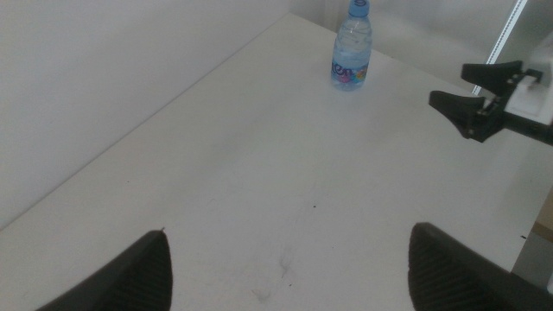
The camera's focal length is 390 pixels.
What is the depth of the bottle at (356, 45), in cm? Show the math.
Real size ≈ 6.1 cm
Edge pixels: (335, 43), (371, 47)
Apparent size = √((371 − 335)² + (47 − 43)²) = 36 px
Distance from the camera = focal length × real size ÷ apparent size = 390 × 6.1 ÷ 36 = 66.1 cm
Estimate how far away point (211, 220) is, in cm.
60.0
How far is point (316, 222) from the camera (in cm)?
58.1
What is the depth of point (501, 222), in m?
0.57
